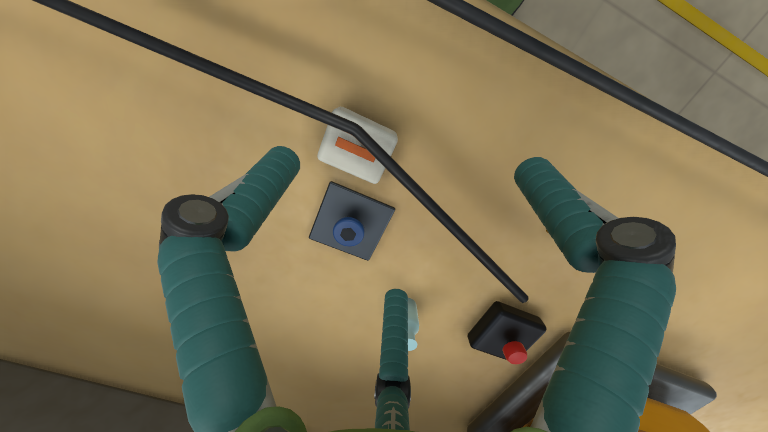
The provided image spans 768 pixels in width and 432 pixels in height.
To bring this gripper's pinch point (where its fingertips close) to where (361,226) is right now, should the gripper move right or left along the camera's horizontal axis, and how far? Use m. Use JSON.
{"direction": "left", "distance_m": 0.046}

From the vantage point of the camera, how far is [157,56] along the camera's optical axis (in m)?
0.385

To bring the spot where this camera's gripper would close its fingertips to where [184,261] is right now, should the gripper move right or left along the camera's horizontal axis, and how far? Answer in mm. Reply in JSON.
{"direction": "left", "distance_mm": 53}

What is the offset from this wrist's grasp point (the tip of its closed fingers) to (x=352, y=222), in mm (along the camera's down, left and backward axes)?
(9, 61, -321)

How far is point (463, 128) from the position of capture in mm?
424

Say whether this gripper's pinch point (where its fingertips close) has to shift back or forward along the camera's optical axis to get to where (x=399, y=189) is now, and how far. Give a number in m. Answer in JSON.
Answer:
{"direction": "forward", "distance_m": 0.339}

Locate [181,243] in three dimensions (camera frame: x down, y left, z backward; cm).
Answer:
(0.6, 4.7, -6.2)

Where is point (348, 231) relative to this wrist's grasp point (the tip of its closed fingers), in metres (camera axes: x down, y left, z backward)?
(0.024, 0.068, -0.325)

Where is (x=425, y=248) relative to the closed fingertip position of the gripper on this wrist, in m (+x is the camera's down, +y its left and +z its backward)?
(0.061, -0.071, -0.391)

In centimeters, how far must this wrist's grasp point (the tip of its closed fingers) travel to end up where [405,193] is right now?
34.6

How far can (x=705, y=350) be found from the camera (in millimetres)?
636

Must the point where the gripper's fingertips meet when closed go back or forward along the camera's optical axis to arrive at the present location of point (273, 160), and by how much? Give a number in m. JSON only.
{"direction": "back", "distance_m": 0.031}

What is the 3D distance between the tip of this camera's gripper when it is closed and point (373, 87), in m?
0.331

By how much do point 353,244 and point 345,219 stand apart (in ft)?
0.159

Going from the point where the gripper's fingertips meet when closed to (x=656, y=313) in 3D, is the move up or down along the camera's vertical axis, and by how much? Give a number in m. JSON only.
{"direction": "down", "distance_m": 0.018}

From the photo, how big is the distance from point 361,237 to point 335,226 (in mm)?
48

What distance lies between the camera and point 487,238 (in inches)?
20.06

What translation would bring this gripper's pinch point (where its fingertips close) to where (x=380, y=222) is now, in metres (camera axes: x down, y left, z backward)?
(0.010, 0.015, -0.358)

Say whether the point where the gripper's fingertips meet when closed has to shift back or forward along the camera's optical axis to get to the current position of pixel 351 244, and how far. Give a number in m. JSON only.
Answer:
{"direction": "forward", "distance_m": 0.339}

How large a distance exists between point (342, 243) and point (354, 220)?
0.049 meters
